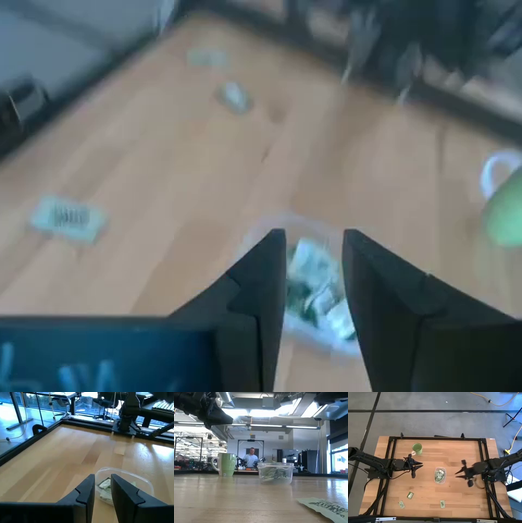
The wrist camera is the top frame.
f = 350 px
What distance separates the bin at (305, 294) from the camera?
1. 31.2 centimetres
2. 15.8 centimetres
1
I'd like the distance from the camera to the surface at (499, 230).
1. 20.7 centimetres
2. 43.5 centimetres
2
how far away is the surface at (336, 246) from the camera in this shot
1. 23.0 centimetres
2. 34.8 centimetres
2
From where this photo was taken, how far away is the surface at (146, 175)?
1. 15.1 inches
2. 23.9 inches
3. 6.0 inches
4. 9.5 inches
1
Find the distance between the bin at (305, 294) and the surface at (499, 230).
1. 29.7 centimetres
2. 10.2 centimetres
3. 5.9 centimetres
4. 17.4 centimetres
1
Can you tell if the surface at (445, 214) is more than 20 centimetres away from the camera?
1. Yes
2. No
1
